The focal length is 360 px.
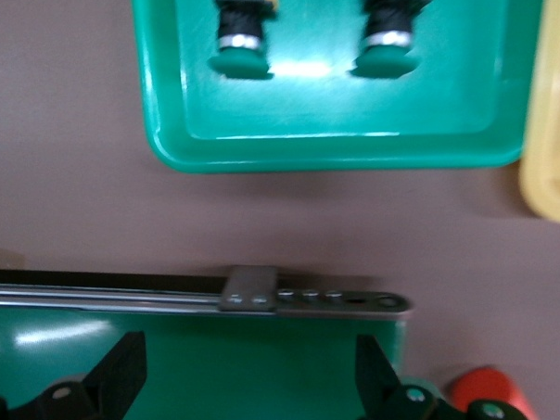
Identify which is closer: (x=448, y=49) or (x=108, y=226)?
(x=448, y=49)

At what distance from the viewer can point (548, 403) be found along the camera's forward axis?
0.291m

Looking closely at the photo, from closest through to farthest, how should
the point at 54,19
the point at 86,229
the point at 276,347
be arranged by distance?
the point at 276,347
the point at 54,19
the point at 86,229

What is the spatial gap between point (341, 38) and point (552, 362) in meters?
0.296

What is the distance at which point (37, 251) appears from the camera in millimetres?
286

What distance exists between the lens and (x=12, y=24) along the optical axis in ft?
0.811

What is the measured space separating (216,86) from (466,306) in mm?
249

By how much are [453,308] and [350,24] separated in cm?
22.1

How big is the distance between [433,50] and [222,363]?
24.2 centimetres

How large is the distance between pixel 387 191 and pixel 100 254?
0.227 m

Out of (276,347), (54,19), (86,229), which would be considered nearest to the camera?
(276,347)

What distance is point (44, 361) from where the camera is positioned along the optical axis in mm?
226

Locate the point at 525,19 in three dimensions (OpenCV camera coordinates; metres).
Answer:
(0.147, -0.115, 0.216)

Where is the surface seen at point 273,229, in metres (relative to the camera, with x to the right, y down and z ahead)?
(-0.005, 0.015, 0.270)

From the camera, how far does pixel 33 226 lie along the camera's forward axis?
0.923ft

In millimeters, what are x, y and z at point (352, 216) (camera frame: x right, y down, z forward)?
(53, 5, 264)

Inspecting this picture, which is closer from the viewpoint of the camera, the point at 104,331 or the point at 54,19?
the point at 104,331

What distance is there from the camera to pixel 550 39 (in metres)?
0.205

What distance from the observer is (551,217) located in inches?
8.97

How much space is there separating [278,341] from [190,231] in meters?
0.110

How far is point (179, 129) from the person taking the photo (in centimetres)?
24.9

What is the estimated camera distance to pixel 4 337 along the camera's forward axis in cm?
22.3
